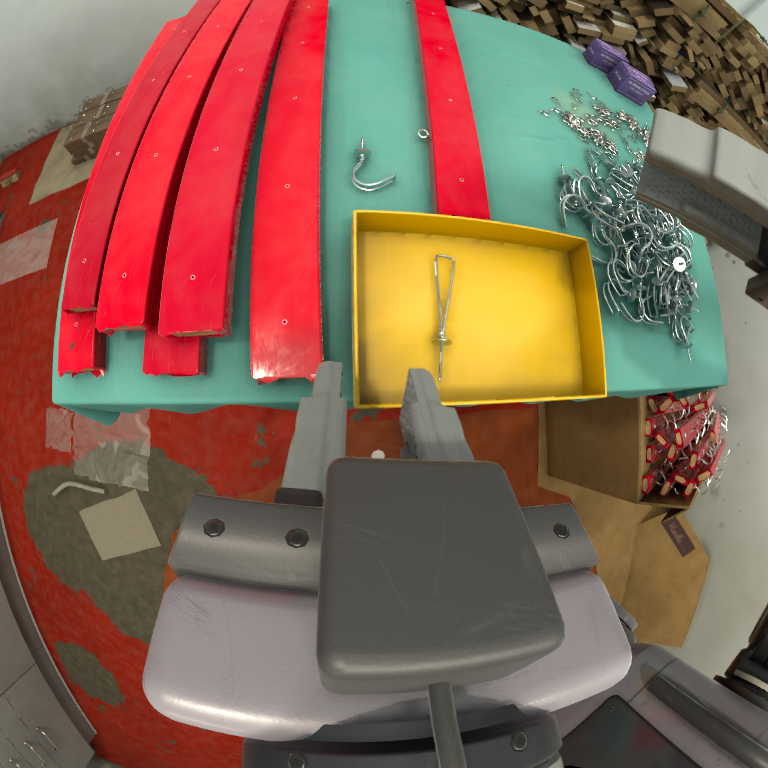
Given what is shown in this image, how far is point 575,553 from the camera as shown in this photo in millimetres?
65

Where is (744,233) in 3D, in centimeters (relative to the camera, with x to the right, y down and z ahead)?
(17.9, -7.5, 9.1)

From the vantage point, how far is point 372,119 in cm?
24.7

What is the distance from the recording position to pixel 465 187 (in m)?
0.234

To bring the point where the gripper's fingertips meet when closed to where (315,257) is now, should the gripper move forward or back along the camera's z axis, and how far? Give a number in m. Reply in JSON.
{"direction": "forward", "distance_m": 0.058}

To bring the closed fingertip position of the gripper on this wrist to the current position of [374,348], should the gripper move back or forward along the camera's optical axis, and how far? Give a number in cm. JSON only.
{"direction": "forward", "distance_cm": 7.6}

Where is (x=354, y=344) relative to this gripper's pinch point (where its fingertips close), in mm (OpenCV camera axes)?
(-12, -27, 46)

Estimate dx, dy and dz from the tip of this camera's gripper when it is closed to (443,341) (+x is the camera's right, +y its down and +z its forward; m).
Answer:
(0.046, -0.032, 0.071)

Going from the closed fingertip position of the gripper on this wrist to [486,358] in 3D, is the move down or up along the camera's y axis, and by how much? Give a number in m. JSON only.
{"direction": "up", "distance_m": 0.022}

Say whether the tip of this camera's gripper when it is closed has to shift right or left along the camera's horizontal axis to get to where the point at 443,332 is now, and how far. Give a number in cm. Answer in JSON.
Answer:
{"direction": "right", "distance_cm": 4.6}

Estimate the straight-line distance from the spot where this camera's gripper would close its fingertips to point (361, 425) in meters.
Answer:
0.799

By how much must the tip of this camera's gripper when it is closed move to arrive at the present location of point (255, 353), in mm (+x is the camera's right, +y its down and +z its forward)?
(-77, -23, 50)

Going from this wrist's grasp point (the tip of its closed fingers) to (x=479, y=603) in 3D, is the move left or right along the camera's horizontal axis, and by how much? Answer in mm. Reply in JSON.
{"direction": "right", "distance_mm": 17}

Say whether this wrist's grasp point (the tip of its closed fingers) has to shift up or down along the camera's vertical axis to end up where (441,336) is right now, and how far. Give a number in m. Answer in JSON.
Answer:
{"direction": "up", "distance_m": 0.036}

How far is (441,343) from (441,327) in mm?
12

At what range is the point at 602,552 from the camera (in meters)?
1.041

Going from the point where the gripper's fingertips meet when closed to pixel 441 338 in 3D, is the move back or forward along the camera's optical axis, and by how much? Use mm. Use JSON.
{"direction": "forward", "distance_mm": 68}

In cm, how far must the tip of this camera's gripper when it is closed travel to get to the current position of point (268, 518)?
9.8
